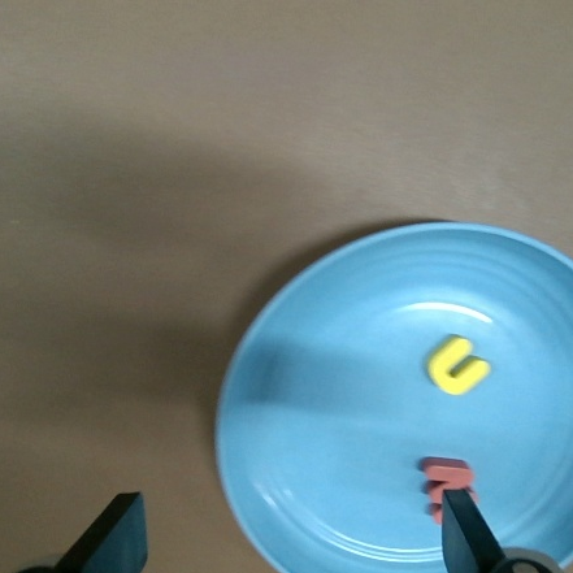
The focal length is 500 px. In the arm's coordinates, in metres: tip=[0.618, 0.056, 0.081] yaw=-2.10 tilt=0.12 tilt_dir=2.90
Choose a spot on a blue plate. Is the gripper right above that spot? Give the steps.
Blue plate: at (331, 408)
Where the gripper would land: (297, 401)
Offset right in the picture ~ 0.016 m
Offset up in the picture ~ -0.004 m
Picture right, in the arm's axes = (cos(yaw), sin(yaw)) = (cos(-2.10), sin(-2.10)) = (-0.505, -0.863)
Picture up, in the arm's axes = (-sin(yaw), cos(yaw)) = (0.863, -0.505)
Move = offset right * picture right + offset up * picture up = 0.016 * (-0.505, -0.863) + (-0.004) * (0.863, -0.505) = (-0.012, -0.012) m
New position = tip + move = (0.618, 0.056) + (-0.012, -0.012) = (0.606, 0.044) m
Distance to move = sqrt((-0.012)**2 + (-0.012)**2) = 0.017 m
Lined up (within 0.02 m)? 0.017 < 0.02, so yes
